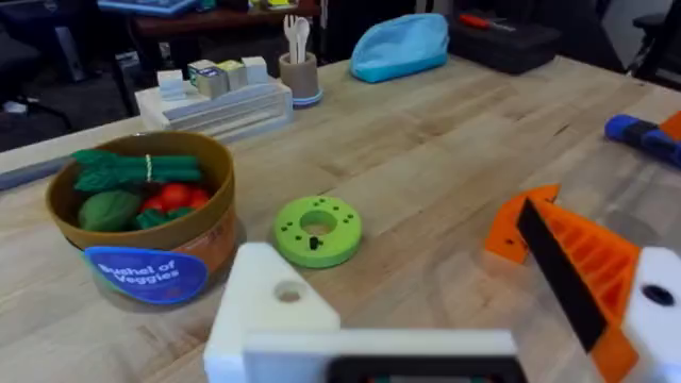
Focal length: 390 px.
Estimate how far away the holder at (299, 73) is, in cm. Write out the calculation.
Physical size ~ 5.5 cm
Opposite edges: (282, 81), (317, 75)
Size in the image = sqrt((317 - 282)**2 + (81 - 75)**2) = 36 px
Depth = focal length * physical size / size in the image = 390 * 5.5 / 36 = 59.6 cm
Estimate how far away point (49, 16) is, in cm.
238.1
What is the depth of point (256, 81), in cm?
56.1
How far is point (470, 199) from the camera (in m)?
0.46
